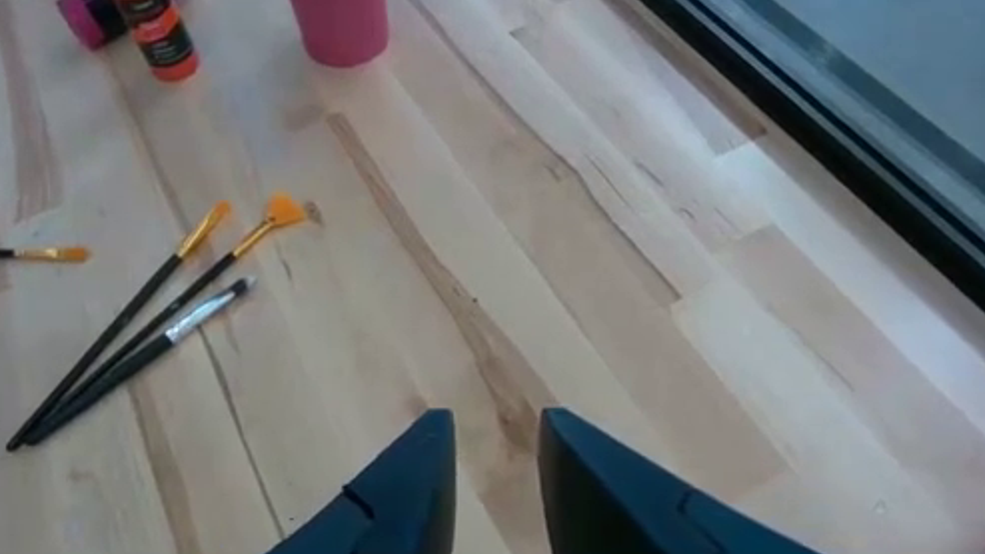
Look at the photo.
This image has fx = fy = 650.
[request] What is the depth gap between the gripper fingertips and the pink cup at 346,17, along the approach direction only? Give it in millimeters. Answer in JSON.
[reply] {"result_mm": 358}
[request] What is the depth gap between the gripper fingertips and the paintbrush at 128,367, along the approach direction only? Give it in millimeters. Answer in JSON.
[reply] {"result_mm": 209}
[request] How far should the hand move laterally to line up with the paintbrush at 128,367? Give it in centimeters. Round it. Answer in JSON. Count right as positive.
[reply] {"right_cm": -17}
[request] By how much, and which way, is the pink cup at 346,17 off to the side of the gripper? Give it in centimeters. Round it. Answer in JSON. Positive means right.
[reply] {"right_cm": -8}
